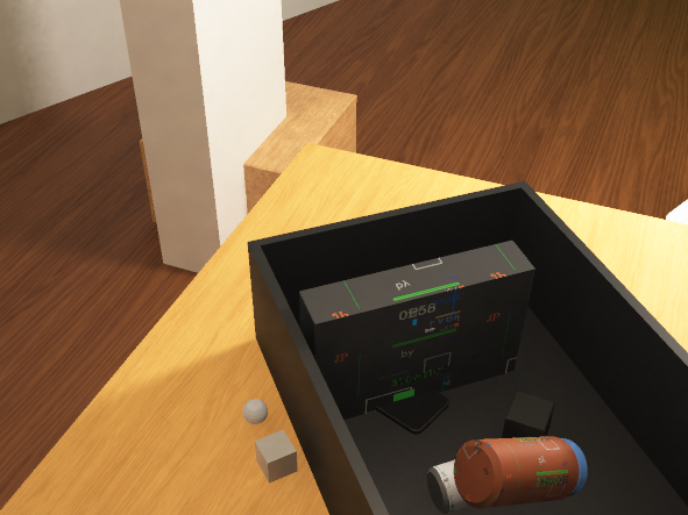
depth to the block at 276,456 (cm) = 102.1
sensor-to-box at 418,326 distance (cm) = 104.3
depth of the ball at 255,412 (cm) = 108.6
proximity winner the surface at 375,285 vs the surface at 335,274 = surface at 375,285
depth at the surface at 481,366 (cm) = 114.0
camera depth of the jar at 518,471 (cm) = 87.9
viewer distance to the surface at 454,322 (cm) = 106.3
